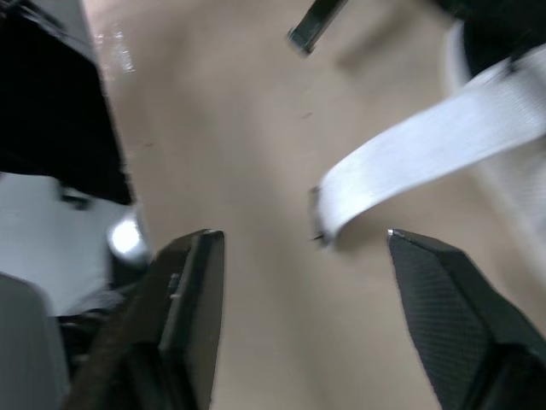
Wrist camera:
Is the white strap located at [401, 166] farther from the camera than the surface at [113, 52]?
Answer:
no
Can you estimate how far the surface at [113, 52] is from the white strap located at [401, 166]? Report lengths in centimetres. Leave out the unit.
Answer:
22.7
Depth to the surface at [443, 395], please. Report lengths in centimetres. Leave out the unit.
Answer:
7.1
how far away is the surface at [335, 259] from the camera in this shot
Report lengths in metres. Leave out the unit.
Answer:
0.145
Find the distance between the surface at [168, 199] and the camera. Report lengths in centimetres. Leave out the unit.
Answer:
19.4
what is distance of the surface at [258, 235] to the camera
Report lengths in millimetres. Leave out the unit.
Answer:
165
